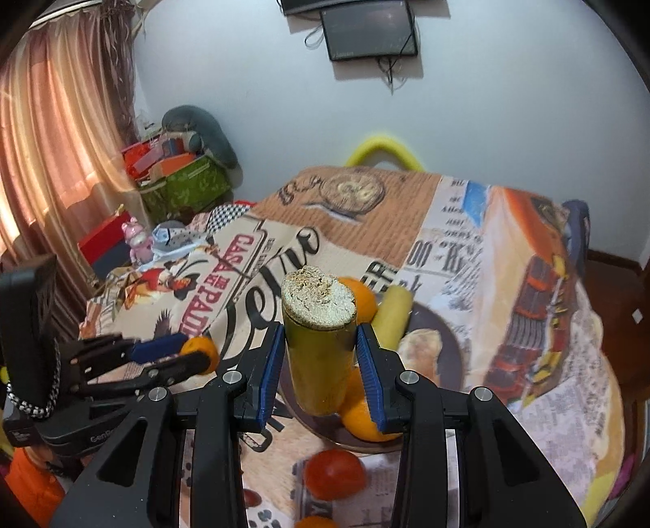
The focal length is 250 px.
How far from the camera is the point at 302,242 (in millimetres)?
386

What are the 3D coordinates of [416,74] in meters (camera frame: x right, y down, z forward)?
(0.436, -0.856, 0.794)

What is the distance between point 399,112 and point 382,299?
1050 mm

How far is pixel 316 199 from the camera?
0.46m

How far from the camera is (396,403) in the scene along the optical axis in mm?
68

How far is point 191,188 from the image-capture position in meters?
1.28

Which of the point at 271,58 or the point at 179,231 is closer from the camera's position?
the point at 179,231

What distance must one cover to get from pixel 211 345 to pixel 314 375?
4.01 inches

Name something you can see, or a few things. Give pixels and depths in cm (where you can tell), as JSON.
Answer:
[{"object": "pale peeled fruit", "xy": [418, 345], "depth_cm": 23.6}, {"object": "red tomato", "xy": [333, 473], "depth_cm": 13.8}, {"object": "green bag", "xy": [183, 187], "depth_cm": 122.2}, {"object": "plate", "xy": [447, 349], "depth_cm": 23.3}, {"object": "orange", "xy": [365, 418]}]

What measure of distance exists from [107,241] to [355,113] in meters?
1.24

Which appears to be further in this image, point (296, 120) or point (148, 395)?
point (296, 120)

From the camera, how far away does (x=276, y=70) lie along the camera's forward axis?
38.64 inches

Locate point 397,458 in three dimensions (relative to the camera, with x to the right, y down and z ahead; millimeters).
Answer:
(70, 166, 166)

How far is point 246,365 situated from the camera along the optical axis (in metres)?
0.09

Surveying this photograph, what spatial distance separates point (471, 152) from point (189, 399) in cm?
130.0

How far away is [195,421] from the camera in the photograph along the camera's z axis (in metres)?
0.06

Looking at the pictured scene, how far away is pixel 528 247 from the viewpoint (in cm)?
28.7

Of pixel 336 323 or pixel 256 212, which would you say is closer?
pixel 336 323
